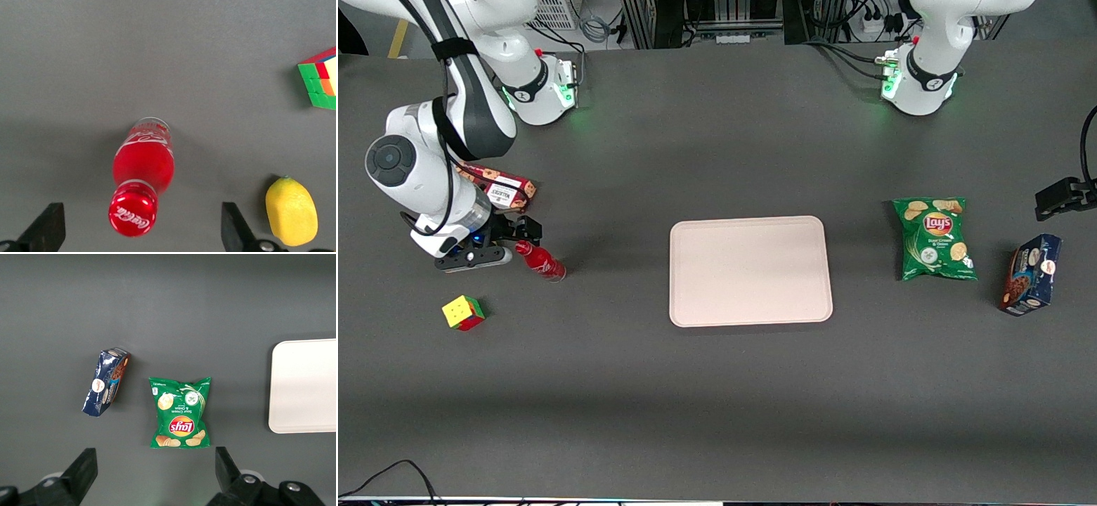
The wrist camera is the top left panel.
the lemon at (292,210) measured width: 57mm
the lemon at (292,210) actual length: 80mm
sensor-to-lemon at (292,210) distance: 306mm
